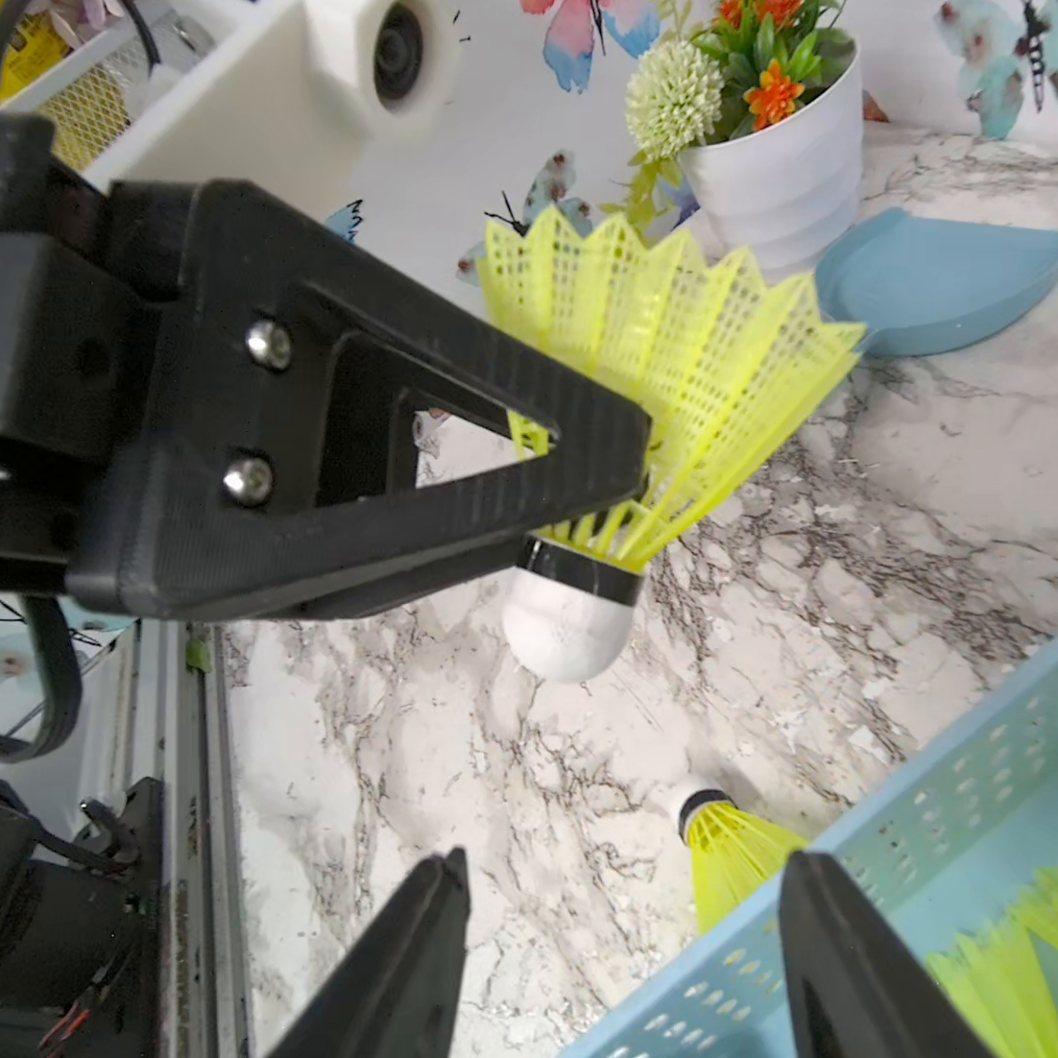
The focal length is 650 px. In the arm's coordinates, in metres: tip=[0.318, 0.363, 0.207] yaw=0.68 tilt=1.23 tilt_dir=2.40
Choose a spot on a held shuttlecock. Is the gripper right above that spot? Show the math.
Held shuttlecock: pixel (668, 358)
Spot straight below the gripper: (829, 1054)
Offset right in the picture: about 0.024 m (measured in the arm's xy plane; from this camera angle, the point appears left of the landing spot)
Offset up in the picture: about 0.076 m
Picture right, in the arm's axes = (cos(yaw), sin(yaw)) = (cos(0.68), sin(0.68)) = (0.778, 0.629)
Picture up, in the arm's axes = (-sin(yaw), cos(yaw)) = (-0.629, 0.778)
Move = offset right * picture right + offset up * picture up = 0.024 * (0.778, 0.629) + 0.076 * (-0.629, 0.778) = (-0.029, 0.074) m
Target = tip + move = (0.318, 0.363) + (-0.029, 0.074) = (0.289, 0.437) m
Length of the move = sqrt((-0.029)^2 + 0.074^2) = 0.079 m
Lined up (within 0.02 m)? 0.079 >= 0.02, so no
